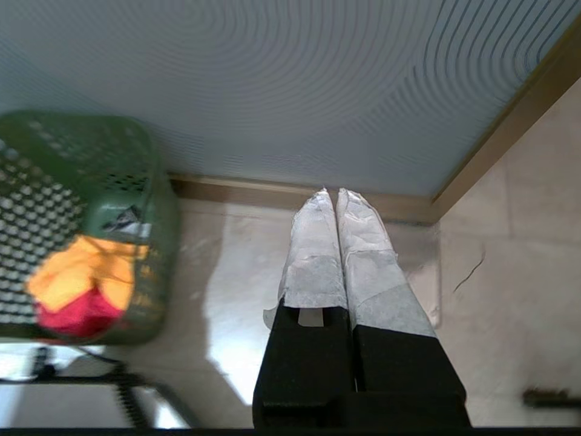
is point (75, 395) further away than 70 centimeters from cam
no
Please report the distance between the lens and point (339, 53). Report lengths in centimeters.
I'd estimate 43.6 centimeters.
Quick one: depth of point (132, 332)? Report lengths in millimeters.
Estimated at 624 millimeters.
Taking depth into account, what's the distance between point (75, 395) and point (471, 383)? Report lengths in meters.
Just about 0.721 meters.
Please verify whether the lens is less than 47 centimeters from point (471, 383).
no
